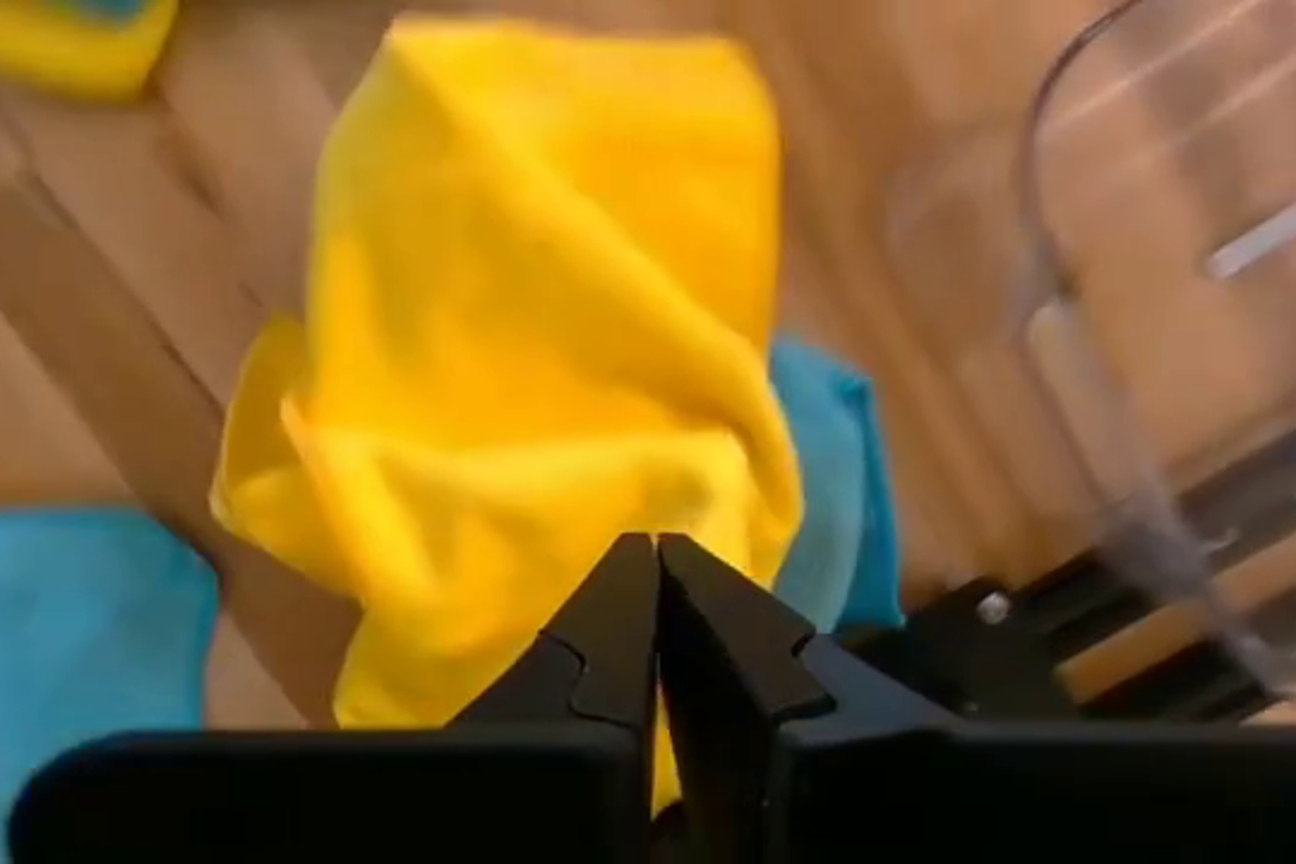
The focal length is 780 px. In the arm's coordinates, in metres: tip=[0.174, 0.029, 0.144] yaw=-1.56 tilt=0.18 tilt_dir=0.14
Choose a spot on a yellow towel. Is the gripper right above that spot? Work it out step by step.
Yellow towel: pixel (526, 406)
Spot straight below the gripper: (637, 450)
Offset right in the picture ≈ -0.028 m
Offset up in the picture ≈ 0.009 m
Picture right, in the arm's axes = (cos(yaw), sin(yaw)) = (cos(-1.56), sin(-1.56)) = (0.011, -1.000)
Picture up, in the arm's axes = (-sin(yaw), cos(yaw)) = (1.000, 0.011)
Move = offset right * picture right + offset up * picture up = -0.028 * (0.011, -1.000) + 0.009 * (1.000, 0.011) = (0.009, 0.028) m
Goal = tip + move = (0.174, 0.029) + (0.009, 0.028) = (0.183, 0.057) m
Distance to move = sqrt(0.009^2 + 0.028^2) = 0.029 m
Lined up (within 0.02 m)? 0.029 >= 0.02, so no
